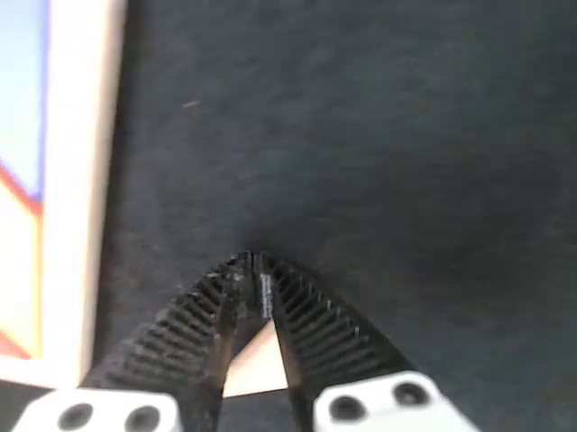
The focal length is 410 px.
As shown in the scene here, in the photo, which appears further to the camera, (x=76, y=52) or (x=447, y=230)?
(x=447, y=230)

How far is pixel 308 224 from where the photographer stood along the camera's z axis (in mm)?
113

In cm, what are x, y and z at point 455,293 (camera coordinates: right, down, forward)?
(5.1, 2.5, 12.2)

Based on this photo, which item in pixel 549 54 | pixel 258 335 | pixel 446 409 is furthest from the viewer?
pixel 258 335

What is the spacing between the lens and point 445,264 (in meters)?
0.118

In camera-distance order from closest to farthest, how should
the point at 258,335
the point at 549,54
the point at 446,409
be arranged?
the point at 446,409 < the point at 549,54 < the point at 258,335

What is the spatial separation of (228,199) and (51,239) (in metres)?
0.048

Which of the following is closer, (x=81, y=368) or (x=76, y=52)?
(x=76, y=52)

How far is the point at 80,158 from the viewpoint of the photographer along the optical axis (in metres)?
0.101

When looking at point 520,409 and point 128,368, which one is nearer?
point 128,368

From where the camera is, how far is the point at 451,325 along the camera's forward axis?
12.7 centimetres

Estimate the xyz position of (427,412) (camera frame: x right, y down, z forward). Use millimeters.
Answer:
(26, 36, 73)

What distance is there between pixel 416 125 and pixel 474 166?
19 millimetres

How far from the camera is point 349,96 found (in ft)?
0.325

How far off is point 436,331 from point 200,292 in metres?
0.074

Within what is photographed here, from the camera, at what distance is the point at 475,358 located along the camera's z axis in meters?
0.132

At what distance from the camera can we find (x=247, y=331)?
4.97 inches

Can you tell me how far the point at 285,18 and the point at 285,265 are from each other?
6.3 cm

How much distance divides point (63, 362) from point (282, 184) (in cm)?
8.9

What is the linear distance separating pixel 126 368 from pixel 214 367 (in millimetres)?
18

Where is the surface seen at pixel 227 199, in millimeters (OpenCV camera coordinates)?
(-15, -3, 110)

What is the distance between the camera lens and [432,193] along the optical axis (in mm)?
109

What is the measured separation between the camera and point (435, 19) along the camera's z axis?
0.302 ft
